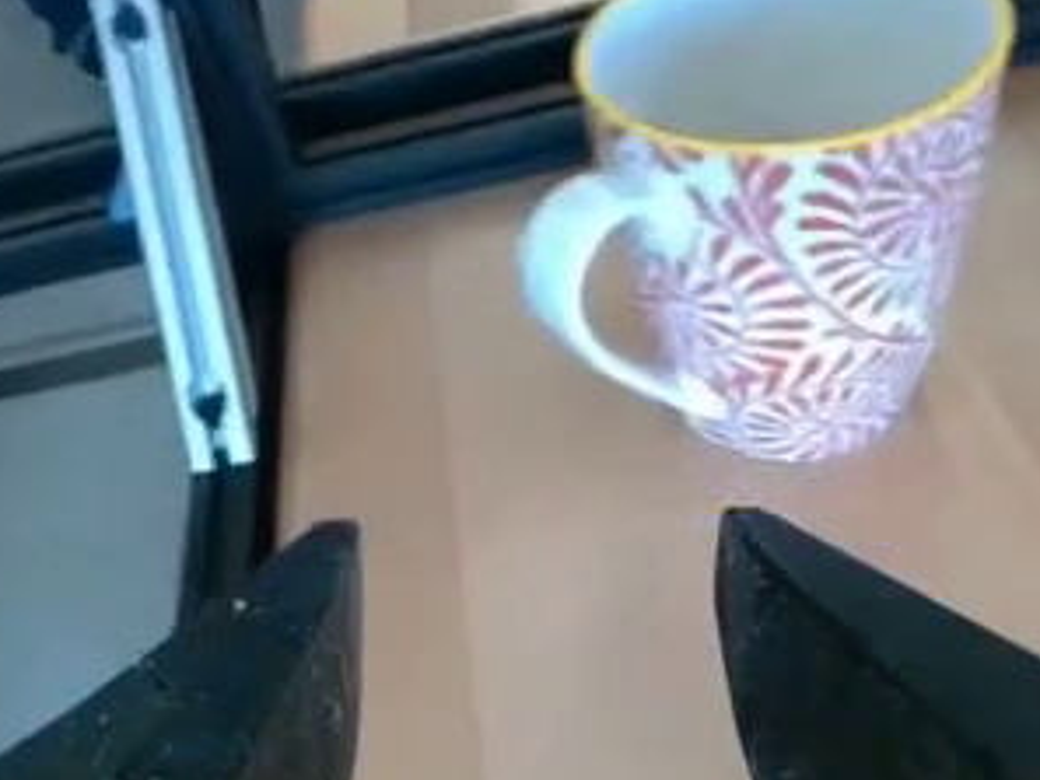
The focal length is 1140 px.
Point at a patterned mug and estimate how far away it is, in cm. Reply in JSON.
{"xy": [793, 201], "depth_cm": 21.9}
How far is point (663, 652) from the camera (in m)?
0.263
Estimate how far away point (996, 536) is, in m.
0.263
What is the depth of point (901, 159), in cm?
21.5
